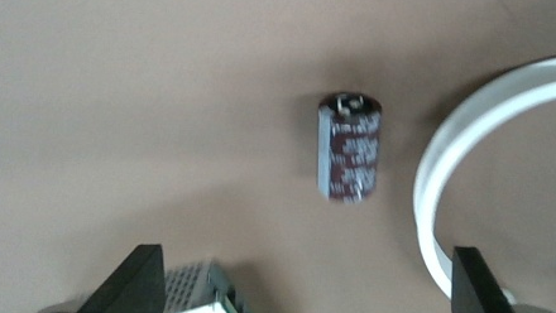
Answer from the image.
**Question:** What's the end-to-end length of the dark capacitor? In cm, please.
**Answer:** 5.3 centimeters

**Question:** How wide does the dark capacitor measure? In cm, please.
**Answer:** 2.8 centimeters

**Question:** Depth reading at the dark capacitor? In cm, please.
**Answer:** 22.5 centimeters

